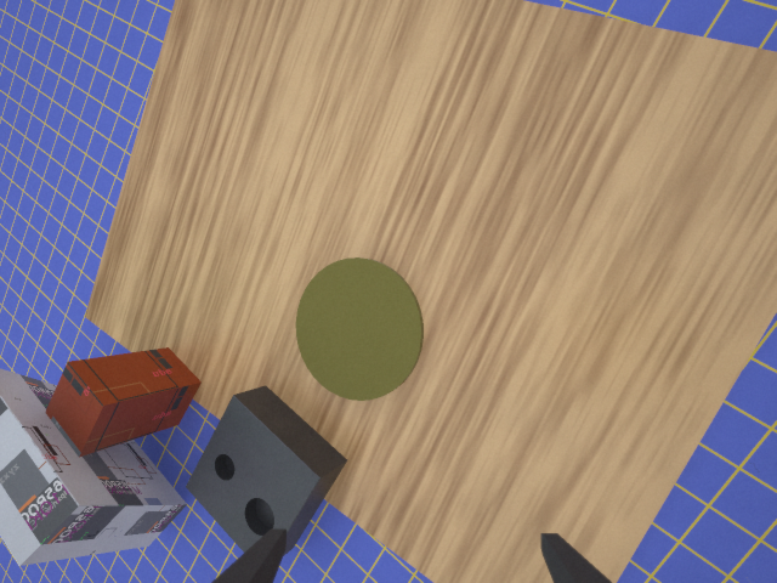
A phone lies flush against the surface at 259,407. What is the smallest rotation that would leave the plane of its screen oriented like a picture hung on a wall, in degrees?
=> 0
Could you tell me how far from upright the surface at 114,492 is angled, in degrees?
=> 30
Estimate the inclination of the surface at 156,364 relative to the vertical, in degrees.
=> 0
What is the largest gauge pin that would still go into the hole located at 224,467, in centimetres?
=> 1.6
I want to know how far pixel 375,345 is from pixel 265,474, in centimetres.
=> 10.0
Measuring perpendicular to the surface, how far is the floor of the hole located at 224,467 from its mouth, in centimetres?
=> 0.9
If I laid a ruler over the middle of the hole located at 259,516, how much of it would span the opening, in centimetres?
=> 2.2
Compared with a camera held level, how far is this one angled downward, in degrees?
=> 65
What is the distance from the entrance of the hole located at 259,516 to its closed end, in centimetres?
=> 1.0
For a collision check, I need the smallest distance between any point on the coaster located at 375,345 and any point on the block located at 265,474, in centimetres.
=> 2.9
